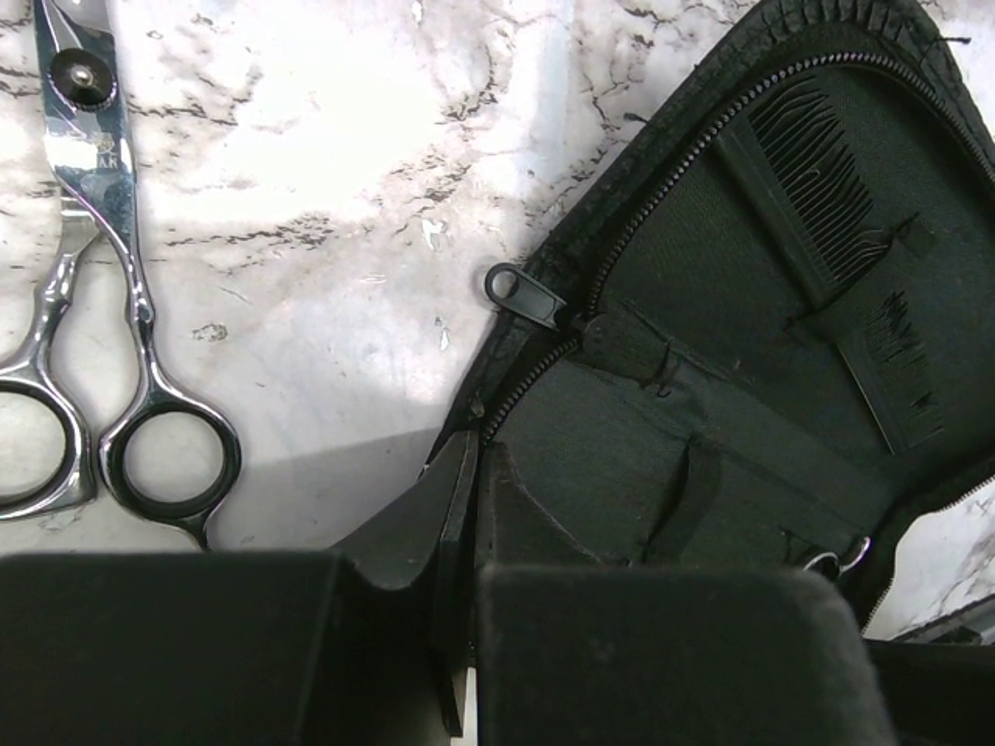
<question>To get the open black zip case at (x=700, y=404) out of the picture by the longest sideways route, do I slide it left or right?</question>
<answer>Left.</answer>
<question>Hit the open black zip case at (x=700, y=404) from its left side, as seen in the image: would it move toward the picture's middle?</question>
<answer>No.</answer>
